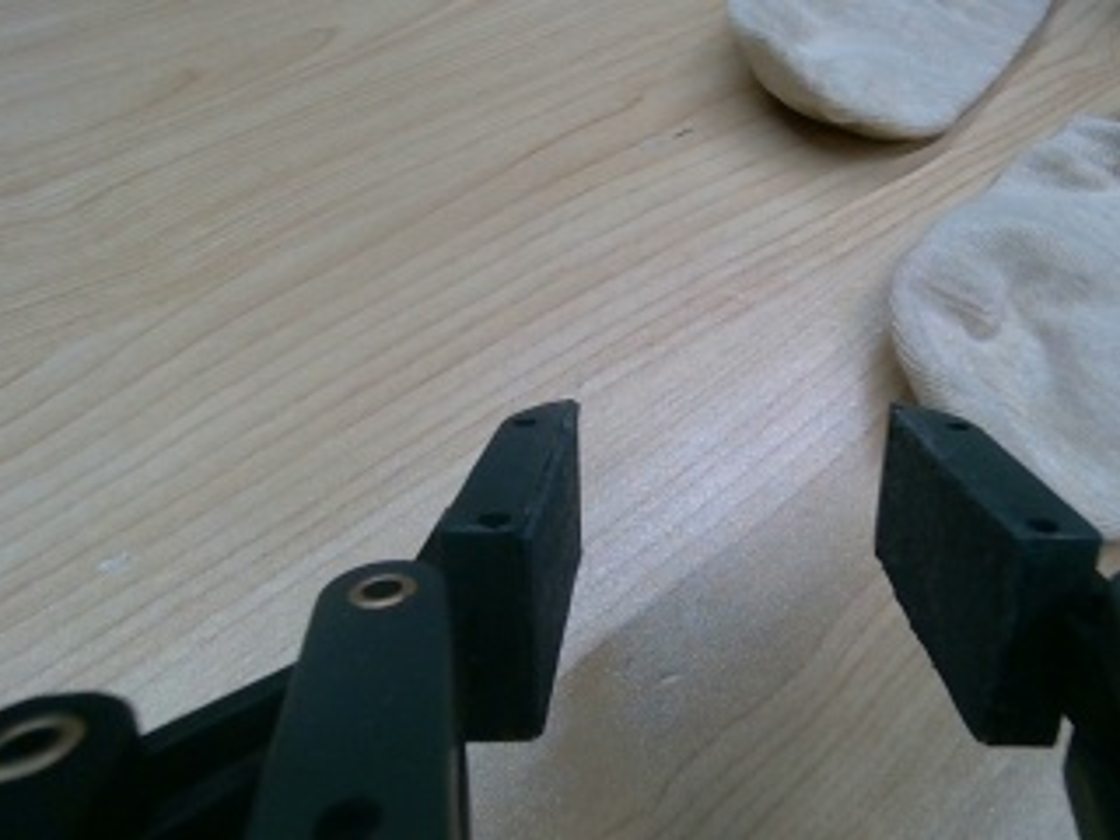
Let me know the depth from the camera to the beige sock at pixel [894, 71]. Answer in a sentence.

The beige sock at pixel [894, 71] lies at roughly 8.9 inches from the camera.

